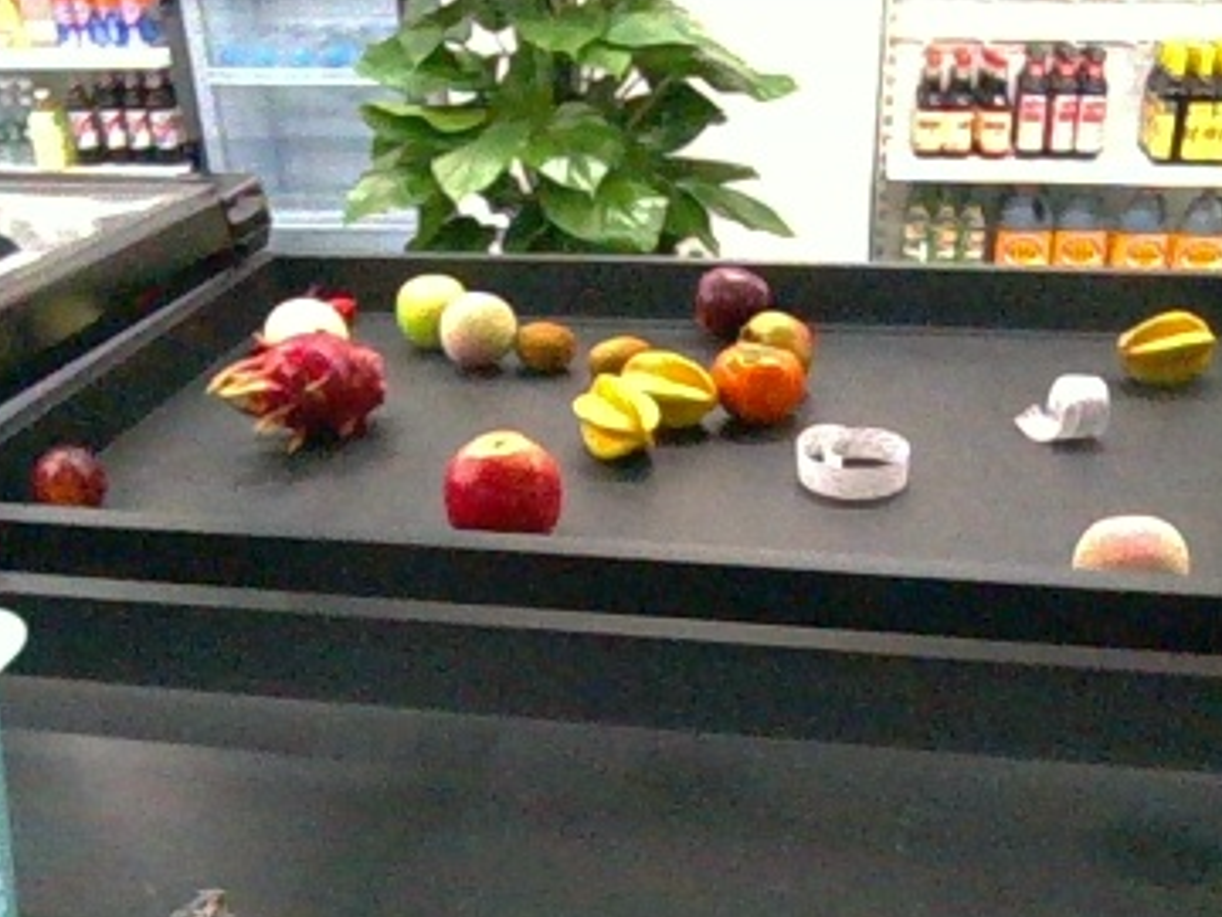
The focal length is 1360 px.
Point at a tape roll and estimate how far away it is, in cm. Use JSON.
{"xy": [850, 466], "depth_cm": 113.9}
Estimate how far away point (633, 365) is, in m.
1.257
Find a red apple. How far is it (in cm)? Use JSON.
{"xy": [504, 477], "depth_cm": 103.6}
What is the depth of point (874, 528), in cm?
107.5
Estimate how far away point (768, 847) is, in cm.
74.9
